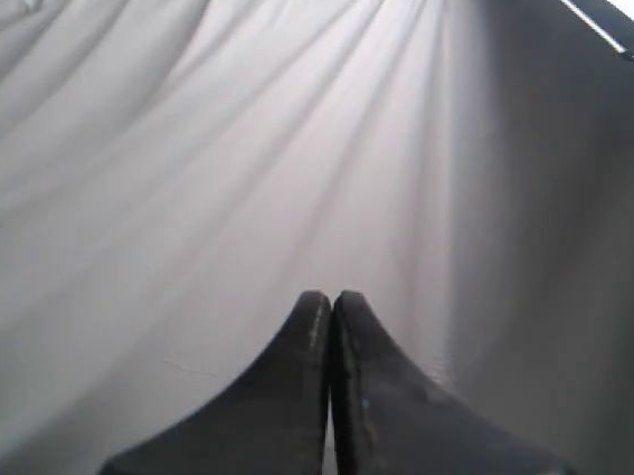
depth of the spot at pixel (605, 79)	0.762 metres
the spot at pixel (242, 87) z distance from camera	0.843 metres
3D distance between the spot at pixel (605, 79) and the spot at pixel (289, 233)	0.515 metres
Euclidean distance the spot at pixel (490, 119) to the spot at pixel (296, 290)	0.408 metres
